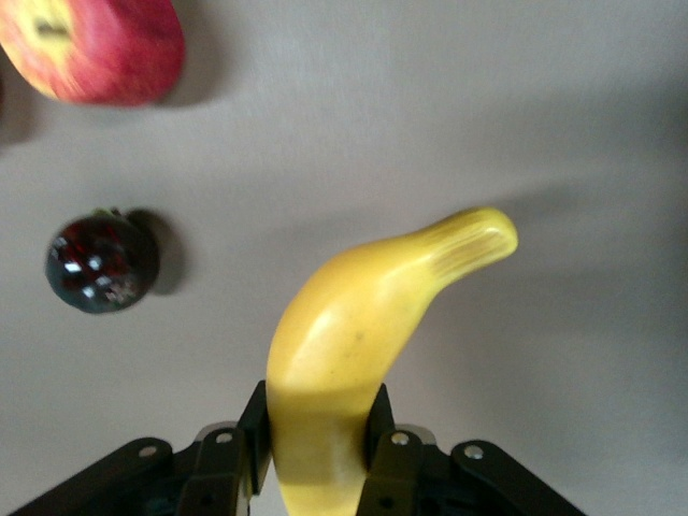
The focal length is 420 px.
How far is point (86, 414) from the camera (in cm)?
35.3
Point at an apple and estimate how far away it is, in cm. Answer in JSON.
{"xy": [97, 48], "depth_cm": 17.1}
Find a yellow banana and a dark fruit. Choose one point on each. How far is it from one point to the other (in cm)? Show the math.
Yellow banana: pixel (360, 333), depth ≈ 12.0 cm
Dark fruit: pixel (103, 264), depth ≈ 23.3 cm
Difference in the image plane ≈ 14.2 cm
Depth difference = 23.3 - 12.0 = 11.3 cm
Total distance = √(difference in the image plane² + depth difference²) = √(14.2² + 11.3²) = 18.1 cm
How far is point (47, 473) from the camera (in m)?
0.397
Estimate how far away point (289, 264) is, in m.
0.258
